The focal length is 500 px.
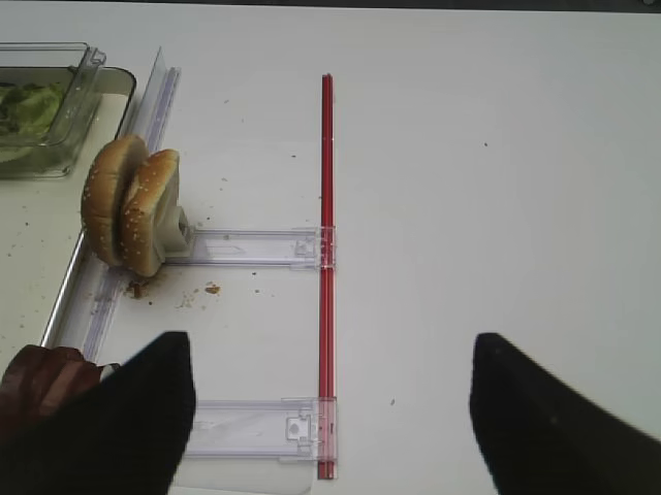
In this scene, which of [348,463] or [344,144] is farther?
[344,144]

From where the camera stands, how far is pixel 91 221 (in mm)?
325

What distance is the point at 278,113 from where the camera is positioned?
508mm

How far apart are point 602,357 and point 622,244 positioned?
0.110 meters

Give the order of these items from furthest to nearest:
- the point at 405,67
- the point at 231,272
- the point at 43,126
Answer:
the point at 405,67 > the point at 43,126 > the point at 231,272

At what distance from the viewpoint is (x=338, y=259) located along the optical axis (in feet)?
1.329

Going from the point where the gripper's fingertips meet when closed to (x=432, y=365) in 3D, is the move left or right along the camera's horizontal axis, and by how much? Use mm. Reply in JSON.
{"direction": "right", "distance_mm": 69}

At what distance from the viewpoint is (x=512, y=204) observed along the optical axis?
0.445 metres

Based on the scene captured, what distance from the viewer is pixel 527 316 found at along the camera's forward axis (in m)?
0.379

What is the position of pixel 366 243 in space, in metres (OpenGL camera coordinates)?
(0.027, -0.010, -0.415)

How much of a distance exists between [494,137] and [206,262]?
29.9 cm

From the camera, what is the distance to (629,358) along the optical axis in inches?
14.25

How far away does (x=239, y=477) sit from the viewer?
0.308 m

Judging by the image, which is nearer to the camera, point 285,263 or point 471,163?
point 285,263

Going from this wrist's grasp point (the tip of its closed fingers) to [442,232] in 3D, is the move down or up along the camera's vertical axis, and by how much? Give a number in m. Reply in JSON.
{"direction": "up", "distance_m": 0.033}

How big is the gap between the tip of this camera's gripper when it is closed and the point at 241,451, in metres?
0.230

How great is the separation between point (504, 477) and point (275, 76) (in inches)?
19.75

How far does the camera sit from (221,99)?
0.519m

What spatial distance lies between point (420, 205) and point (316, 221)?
0.093m

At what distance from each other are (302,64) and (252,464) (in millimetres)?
411

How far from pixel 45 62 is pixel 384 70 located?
0.340 m

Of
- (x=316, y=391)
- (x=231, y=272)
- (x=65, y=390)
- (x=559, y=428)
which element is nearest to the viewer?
(x=559, y=428)

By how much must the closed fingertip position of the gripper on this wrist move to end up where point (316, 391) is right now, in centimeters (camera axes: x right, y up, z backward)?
(-1.1, -7.5, -22.1)

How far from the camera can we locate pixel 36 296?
0.377m

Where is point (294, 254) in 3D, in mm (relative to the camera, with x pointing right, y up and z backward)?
(-31, -18, -407)

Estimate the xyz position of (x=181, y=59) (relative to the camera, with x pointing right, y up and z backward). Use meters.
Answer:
(-0.167, 0.190, -0.556)

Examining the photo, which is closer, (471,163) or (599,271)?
(599,271)
